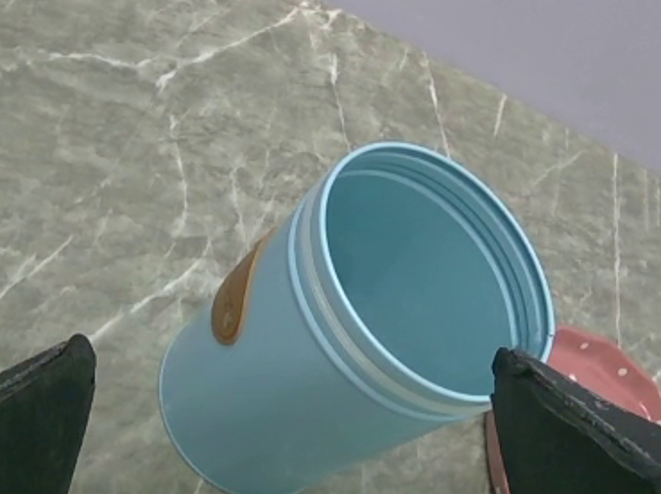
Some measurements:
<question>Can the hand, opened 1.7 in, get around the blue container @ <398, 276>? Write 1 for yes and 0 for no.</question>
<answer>0</answer>
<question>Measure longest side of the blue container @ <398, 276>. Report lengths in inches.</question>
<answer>7.2 in</answer>
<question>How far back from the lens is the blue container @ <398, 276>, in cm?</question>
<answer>33.0 cm</answer>
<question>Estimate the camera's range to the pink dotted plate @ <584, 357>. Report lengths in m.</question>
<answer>0.505 m</answer>
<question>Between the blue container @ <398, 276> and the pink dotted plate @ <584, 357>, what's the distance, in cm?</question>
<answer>24.2 cm</answer>
